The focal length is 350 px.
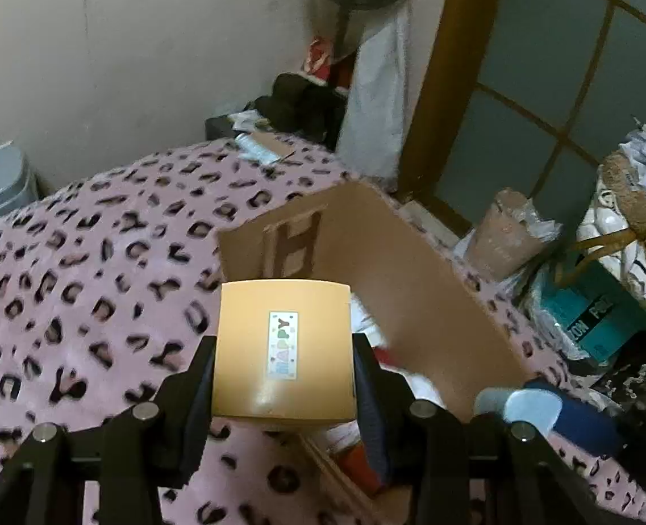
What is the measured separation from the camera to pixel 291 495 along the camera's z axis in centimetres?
26.0

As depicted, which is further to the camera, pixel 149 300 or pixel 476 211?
pixel 476 211

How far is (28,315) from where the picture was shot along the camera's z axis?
0.31 metres

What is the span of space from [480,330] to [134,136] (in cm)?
122.8

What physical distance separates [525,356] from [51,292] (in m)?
0.62

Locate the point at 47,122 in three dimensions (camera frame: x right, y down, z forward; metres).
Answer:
(-0.856, -0.444, 0.784)

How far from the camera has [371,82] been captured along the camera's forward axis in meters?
1.14

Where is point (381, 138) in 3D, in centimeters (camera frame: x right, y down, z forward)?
(22.9, -46.4, 126.0)

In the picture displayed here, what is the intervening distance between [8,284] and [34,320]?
0.09 meters

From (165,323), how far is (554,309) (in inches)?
35.55

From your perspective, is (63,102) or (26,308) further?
(63,102)

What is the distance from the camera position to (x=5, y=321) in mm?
294

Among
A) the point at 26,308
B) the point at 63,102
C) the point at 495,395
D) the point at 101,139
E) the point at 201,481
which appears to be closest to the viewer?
the point at 495,395

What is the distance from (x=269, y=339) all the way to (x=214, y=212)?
0.42 metres

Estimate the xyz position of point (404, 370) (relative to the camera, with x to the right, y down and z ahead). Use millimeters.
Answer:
(85, 111, 344)

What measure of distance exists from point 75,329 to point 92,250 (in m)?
0.13

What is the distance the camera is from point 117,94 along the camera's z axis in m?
0.90

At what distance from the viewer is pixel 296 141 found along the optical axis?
28.03 inches

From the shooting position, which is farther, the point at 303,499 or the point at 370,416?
the point at 303,499

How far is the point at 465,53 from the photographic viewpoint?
1.02 m

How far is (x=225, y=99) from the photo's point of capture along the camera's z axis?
1.21m

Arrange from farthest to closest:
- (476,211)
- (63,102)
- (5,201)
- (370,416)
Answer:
(476,211) > (63,102) > (5,201) > (370,416)

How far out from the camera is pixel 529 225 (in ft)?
3.16
